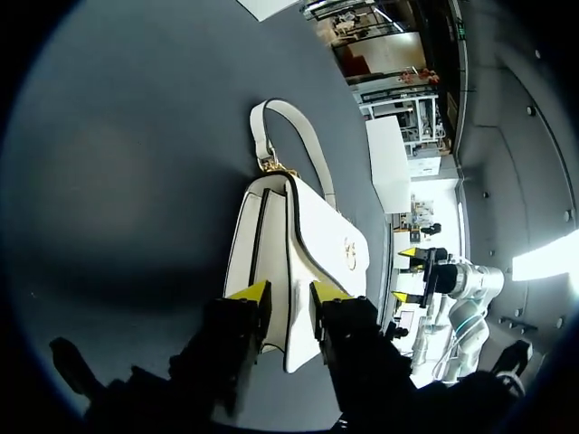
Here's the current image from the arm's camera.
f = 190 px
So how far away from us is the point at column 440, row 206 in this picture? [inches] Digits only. 168.3
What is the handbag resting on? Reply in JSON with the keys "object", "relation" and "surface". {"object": "handbag", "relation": "on", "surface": "dark grey surface"}
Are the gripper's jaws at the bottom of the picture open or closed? Partly open, around the bag's edge
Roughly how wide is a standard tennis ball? A standard tennis ball is about 6.7 centimetres across.
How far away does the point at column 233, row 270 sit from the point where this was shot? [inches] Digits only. 5.3
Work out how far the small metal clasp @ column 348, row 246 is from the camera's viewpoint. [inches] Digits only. 7.0
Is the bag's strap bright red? No, the bag's strap is white or cream.
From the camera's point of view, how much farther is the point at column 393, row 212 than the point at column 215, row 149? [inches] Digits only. 28.0
